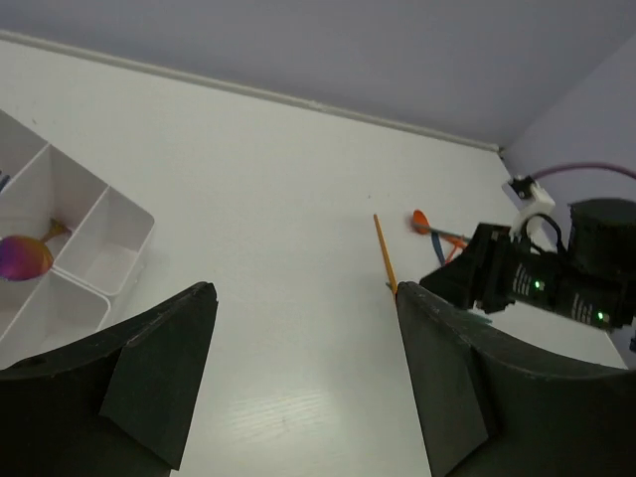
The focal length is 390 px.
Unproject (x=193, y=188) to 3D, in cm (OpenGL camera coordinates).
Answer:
(-16.3, 7.2, -49.7)

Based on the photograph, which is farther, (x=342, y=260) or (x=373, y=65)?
(x=373, y=65)

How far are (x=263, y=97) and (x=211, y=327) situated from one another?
0.63 metres

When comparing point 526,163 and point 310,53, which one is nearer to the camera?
point 310,53

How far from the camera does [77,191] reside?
35.5cm

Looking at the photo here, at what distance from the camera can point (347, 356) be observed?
0.46m

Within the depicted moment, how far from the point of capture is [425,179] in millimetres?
745

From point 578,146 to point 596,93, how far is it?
0.361ft

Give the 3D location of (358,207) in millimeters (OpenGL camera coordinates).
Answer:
(59, 59, -617)

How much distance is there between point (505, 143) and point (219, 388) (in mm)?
929

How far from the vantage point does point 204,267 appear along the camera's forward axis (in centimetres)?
44.2

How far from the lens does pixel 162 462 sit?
3.97 inches

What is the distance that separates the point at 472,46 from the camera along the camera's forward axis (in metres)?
0.71

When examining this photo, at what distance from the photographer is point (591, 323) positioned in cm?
35.4

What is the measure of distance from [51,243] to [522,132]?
100.5 centimetres

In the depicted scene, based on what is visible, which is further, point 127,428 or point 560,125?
point 560,125

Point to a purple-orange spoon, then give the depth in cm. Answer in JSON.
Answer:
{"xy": [22, 256], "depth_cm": 26.1}

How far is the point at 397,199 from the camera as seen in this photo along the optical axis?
672mm
